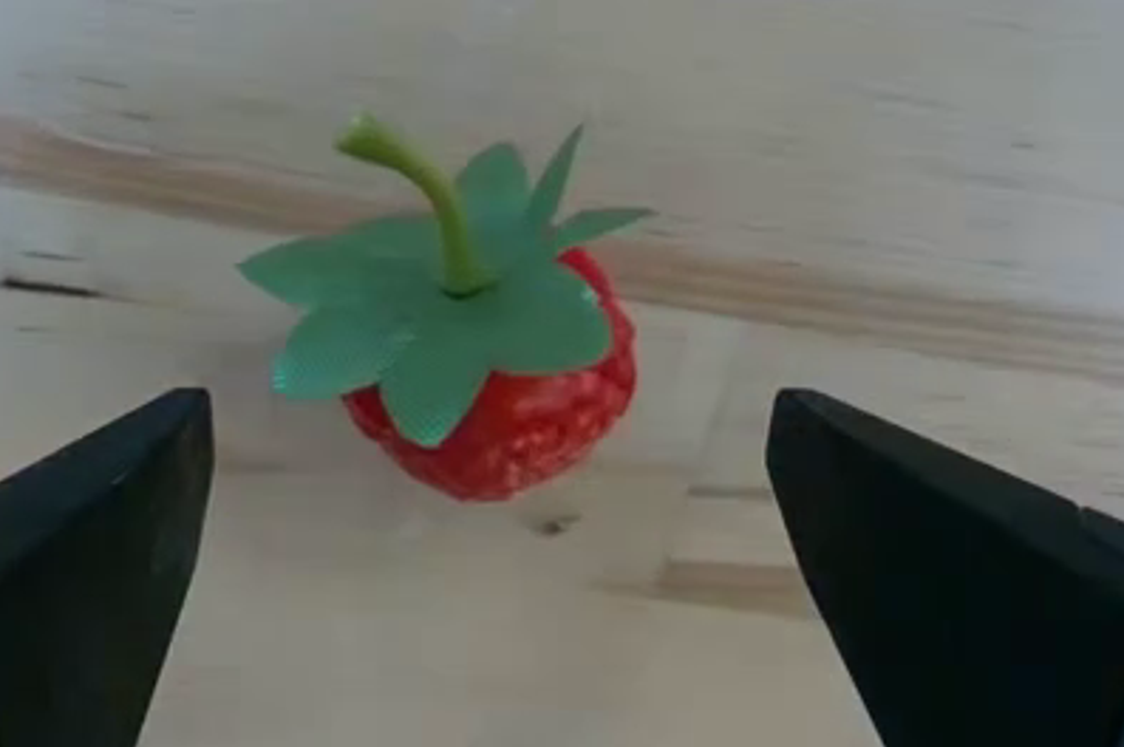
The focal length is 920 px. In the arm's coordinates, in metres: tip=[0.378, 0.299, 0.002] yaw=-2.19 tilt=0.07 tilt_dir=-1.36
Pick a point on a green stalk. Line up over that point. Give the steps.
Green stalk: pixel (462, 270)
Going straight down, the gripper lands at: (513, 436)
Error right in the image ≈ -0.007 m
Error up in the image ≈ 0.023 m
Image right, in the arm's axes = (cos(yaw), sin(yaw)) = (cos(-2.19), sin(-2.19)) = (-0.580, -0.814)
Image up, in the arm's axes = (-sin(yaw), cos(yaw)) = (0.814, -0.580)
Move = error right × image right + error up × image up = -0.007 × (-0.580, -0.814) + 0.023 × (0.814, -0.580) = (0.023, -0.008) m
New position = tip + move = (0.378, 0.299) + (0.023, -0.008) = (0.401, 0.291) m
Distance to move = √(0.023² + (-0.008)²) = 0.024 m
Lined up before the move (within 0.02 m)? 0.024 ≥ 0.02, so no
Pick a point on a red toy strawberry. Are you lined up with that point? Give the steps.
Red toy strawberry: pixel (462, 335)
Going straight down, the gripper lands at: (513, 436)
Error right in the image ≈ -0.007 m
Error up in the image ≈ 0.018 m
Image right, in the arm's axes = (cos(yaw), sin(yaw)) = (cos(-2.19), sin(-2.19)) = (-0.580, -0.814)
Image up, in the arm's axes = (-sin(yaw), cos(yaw)) = (0.814, -0.580)
Move = error right × image right + error up × image up = -0.007 × (-0.580, -0.814) + 0.018 × (0.814, -0.580) = (0.019, -0.005) m
New position = tip + move = (0.378, 0.299) + (0.019, -0.005) = (0.397, 0.294) m
Distance to move = √(0.019² + (-0.005)²) = 0.01965 m
Lined up (within 0.02 m)? 0.01965 < 0.02, so yes
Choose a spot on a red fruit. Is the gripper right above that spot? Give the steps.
Red fruit: pixel (539, 420)
Going straight down, the gripper lands at: (513, 436)
Error right in the image ≈ 0.001 m
Error up in the image ≈ 0.009 m
Image right, in the arm's axes = (cos(yaw), sin(yaw)) = (cos(-2.19), sin(-2.19)) = (-0.580, -0.814)
Image up, in the arm's axes = (-sin(yaw), cos(yaw)) = (0.814, -0.580)
Move = error right × image right + error up × image up = 0.001 × (-0.580, -0.814) + 0.009 × (0.814, -0.580) = (0.007, -0.006) m
New position = tip + move = (0.378, 0.299) + (0.007, -0.006) = (0.385, 0.293) m
Distance to move = √(0.007² + (-0.006)²) = 0.009 m
Lined up (within 0.02 m)? 0.009 < 0.02, so yes
